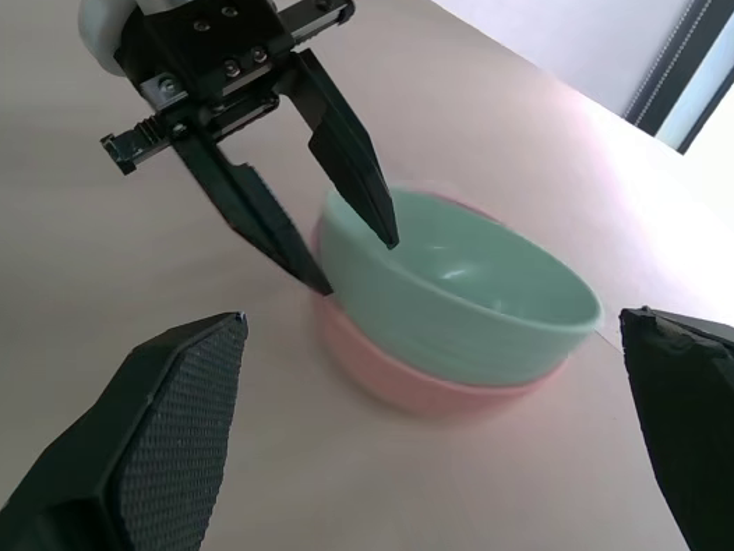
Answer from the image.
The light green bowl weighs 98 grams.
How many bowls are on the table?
Two
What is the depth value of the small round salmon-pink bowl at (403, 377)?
around 22.9 centimeters
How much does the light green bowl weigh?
The light green bowl weighs 98 grams.
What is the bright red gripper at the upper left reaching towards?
The gripper at the upper left is black, not bright red, and it is reaching towards a bowl.
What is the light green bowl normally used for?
Holding food
